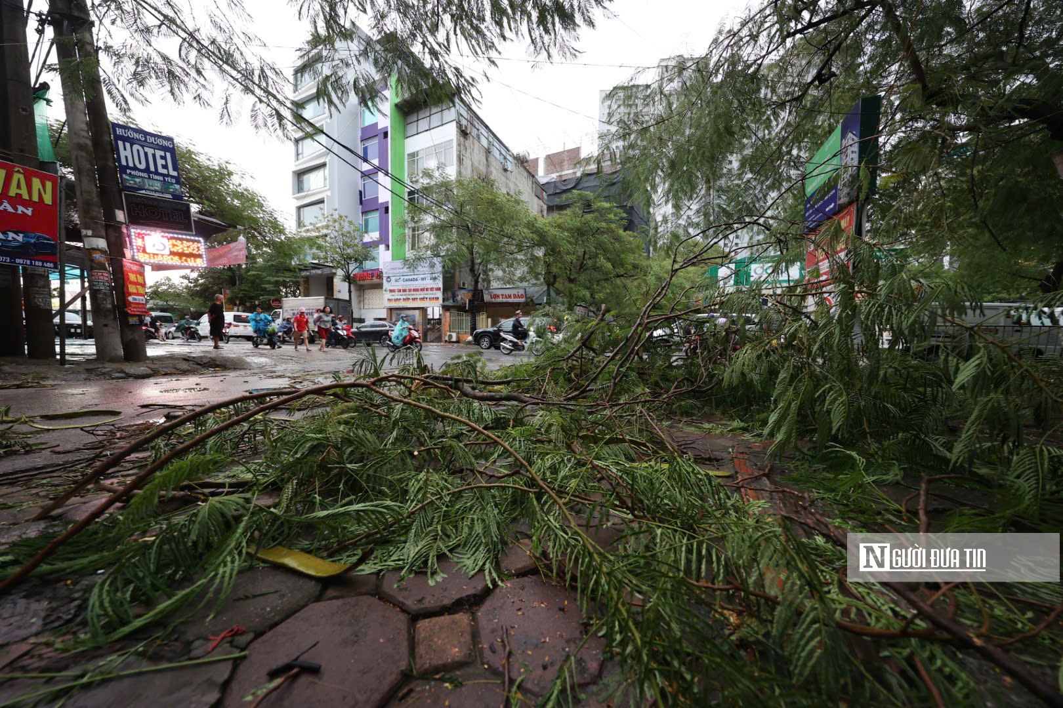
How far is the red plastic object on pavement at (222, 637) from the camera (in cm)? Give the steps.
Edges: (206, 651), (245, 629)
True size ≈ 9.9 cm
Size in pixels = √((245 − 206)² + (651 − 629)²) = 45 px
Focal length ≈ 390 px
Distance = focal length × true size / size in pixels = 390 × 9.9 / 45 = 85.8 cm
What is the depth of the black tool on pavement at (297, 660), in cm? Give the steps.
Edges: (266, 674), (318, 642)
True size ≈ 12.0 cm
Size in pixels = √((318 − 266)² + (674 − 642)²) = 61 px
Distance = focal length × true size / size in pixels = 390 × 12.0 / 61 = 76.7 cm
